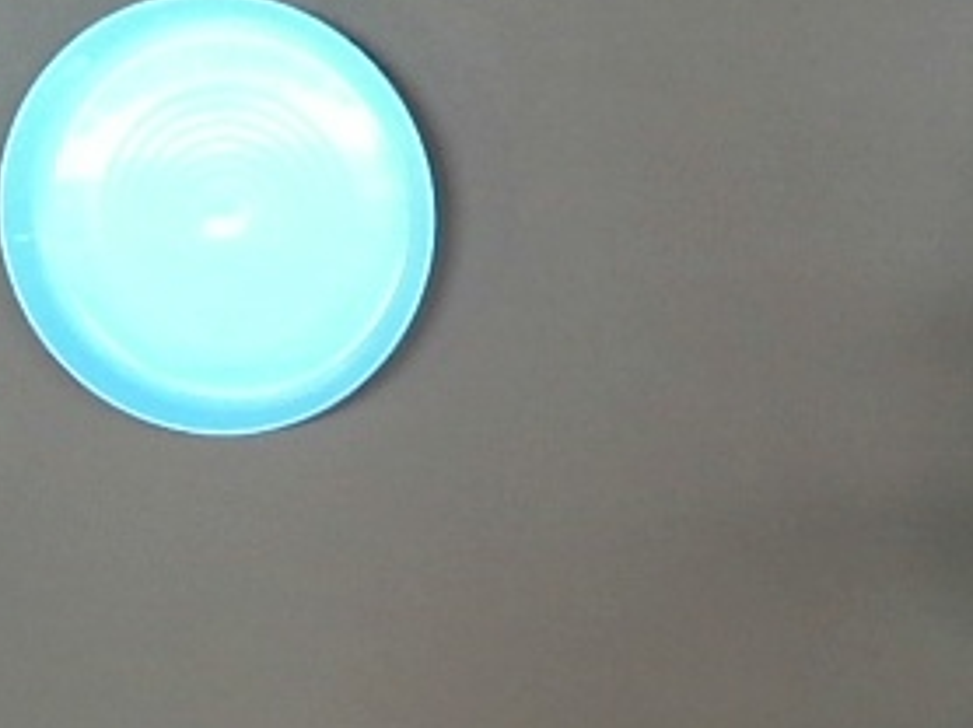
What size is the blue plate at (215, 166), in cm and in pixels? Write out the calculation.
True size ≈ 18.6 cm
Edges: (59, 56), (373, 370)
Size in pixels = √((373 − 59)² + (370 − 56)²) = 444 px
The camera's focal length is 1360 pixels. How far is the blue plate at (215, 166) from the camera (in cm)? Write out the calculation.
Depth = focal length × true size / size in pixels = 1360 × 18.6 / 444 = 57.0 cm
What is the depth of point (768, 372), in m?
0.595
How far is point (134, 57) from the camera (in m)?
0.571
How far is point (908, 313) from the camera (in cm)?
59.0
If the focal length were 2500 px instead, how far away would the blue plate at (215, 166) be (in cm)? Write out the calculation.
Depth = focal length × true size / size in pixels = 2500 × 18.6 / 444 = 104.7 cm
